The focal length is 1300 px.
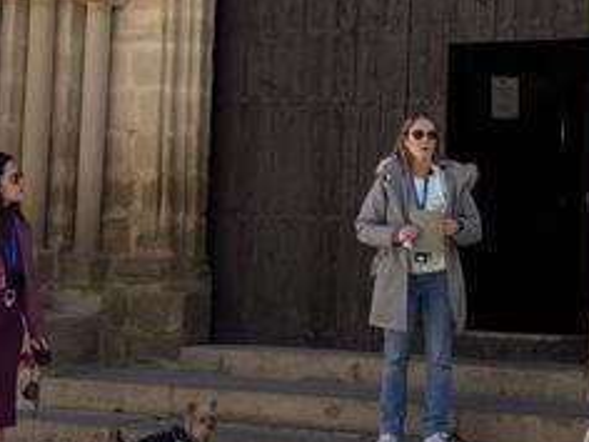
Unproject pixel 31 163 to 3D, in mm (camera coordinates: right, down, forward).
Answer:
(-1505, -340, 7681)

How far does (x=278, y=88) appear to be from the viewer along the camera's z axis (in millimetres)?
7651

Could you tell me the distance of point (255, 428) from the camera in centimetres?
646

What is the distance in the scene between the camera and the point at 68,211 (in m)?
7.81

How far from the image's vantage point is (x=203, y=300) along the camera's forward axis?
7669mm

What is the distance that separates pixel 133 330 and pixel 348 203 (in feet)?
4.68

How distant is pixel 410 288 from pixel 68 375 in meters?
2.39

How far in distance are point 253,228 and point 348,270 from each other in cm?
67

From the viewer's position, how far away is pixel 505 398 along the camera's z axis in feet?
21.0

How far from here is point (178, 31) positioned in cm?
764

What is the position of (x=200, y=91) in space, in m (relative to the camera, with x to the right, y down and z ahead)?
(-0.54, -0.76, 7.68)

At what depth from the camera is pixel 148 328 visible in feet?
24.8

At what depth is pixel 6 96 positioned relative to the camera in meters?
7.70

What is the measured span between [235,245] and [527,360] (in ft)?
6.36

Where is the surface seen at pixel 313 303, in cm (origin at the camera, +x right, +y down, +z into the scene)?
(12, 47, 752)

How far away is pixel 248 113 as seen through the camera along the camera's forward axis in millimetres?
7746
